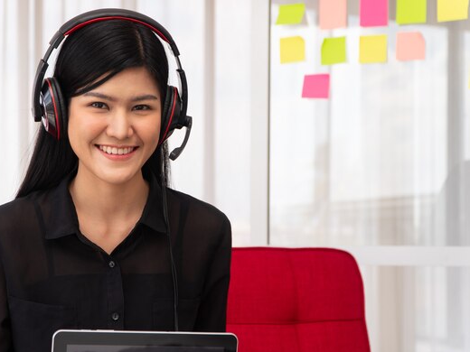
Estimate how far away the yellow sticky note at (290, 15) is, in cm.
230.5
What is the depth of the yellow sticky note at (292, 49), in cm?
231.2
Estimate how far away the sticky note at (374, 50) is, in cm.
225.4
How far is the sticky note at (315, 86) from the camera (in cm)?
230.5
